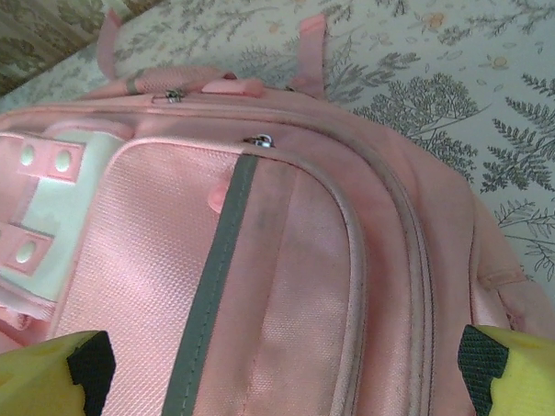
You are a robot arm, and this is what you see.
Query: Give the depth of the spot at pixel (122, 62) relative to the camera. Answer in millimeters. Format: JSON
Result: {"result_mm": 456}
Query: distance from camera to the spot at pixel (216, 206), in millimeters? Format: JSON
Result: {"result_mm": 155}
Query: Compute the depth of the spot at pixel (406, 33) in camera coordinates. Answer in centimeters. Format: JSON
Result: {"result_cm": 29.6}
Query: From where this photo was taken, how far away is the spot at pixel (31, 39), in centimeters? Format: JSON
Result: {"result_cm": 52.3}
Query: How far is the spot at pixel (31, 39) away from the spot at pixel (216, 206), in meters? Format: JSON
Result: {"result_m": 0.554}
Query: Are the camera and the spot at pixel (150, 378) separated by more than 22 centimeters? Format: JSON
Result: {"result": false}
